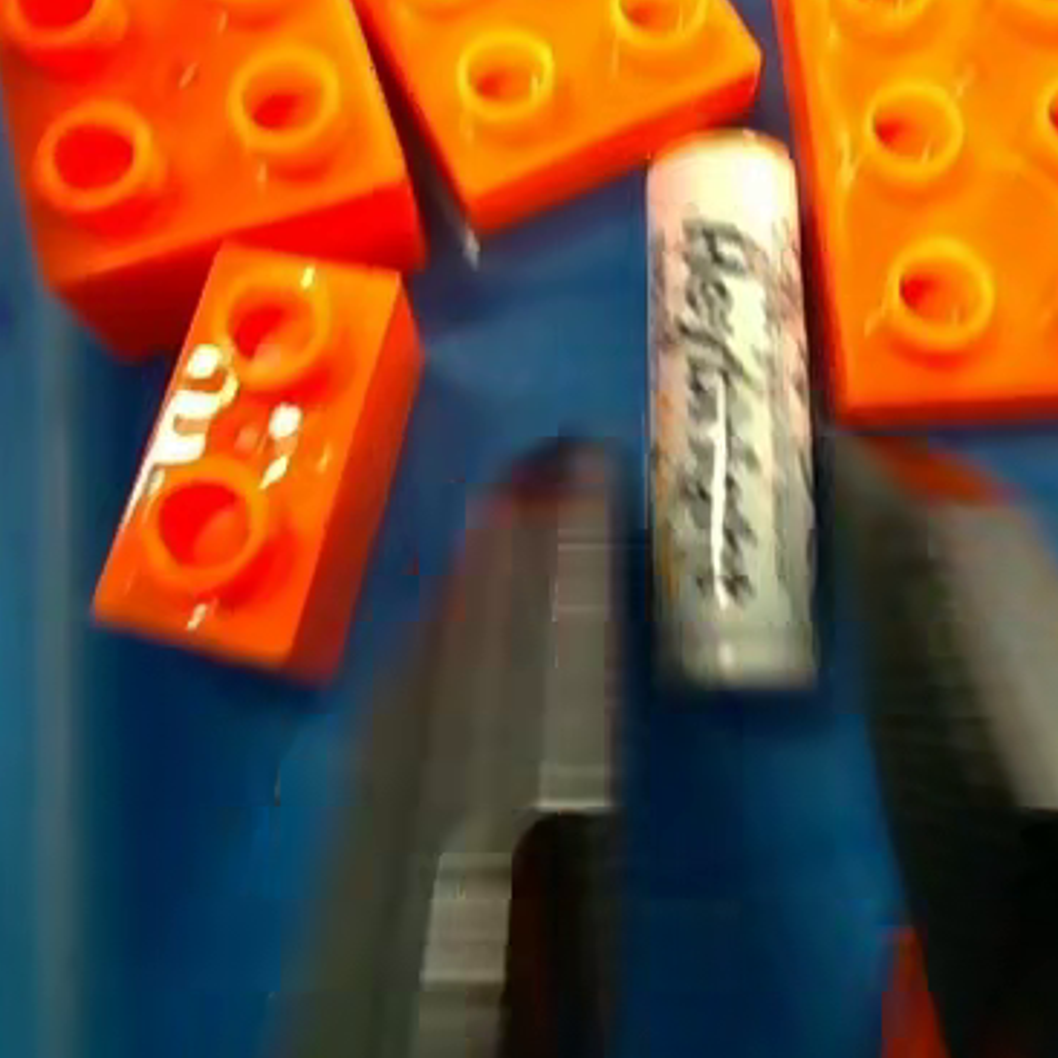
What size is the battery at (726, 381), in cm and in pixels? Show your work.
Real span ≈ 5.0 cm
Edges: (717, 131), (738, 686)
Span in pixels = √((738 - 717)² + (686 - 131)²) = 555 px
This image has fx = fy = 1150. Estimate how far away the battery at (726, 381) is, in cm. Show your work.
Depth = focal length · real span / span in pixels = 1150 · 5.0 / 555 = 10.4 cm
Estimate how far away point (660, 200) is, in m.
0.106
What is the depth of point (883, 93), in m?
0.102
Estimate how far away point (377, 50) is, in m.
0.114
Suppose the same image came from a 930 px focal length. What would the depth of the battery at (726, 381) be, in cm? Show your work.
Depth = focal length · real span / span in pixels = 930 · 5.0 / 555 = 8.4 cm
